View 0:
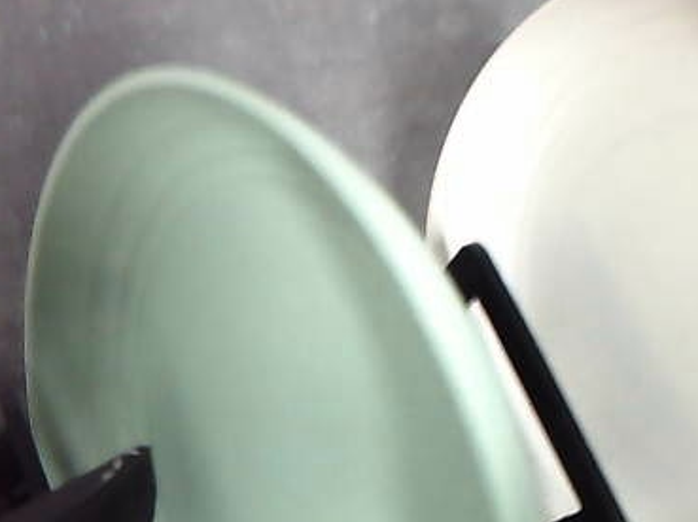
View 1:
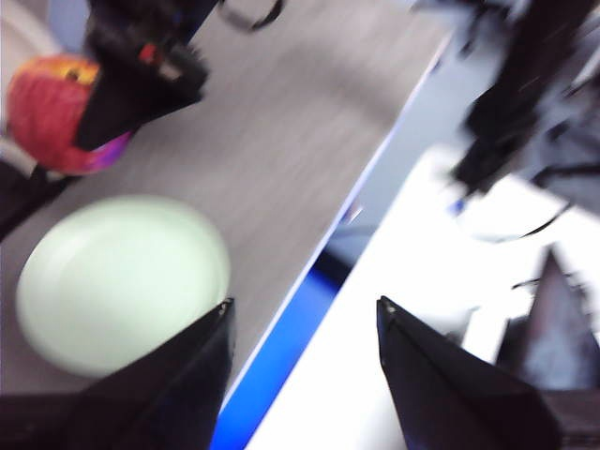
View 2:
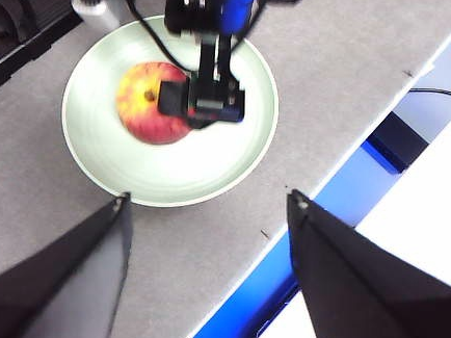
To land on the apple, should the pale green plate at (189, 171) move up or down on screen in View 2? up
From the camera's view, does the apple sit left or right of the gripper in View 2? left
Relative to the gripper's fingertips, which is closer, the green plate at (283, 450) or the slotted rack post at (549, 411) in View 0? the green plate
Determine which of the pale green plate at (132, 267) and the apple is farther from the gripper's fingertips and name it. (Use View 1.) the pale green plate
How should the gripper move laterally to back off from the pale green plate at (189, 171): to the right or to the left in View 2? right
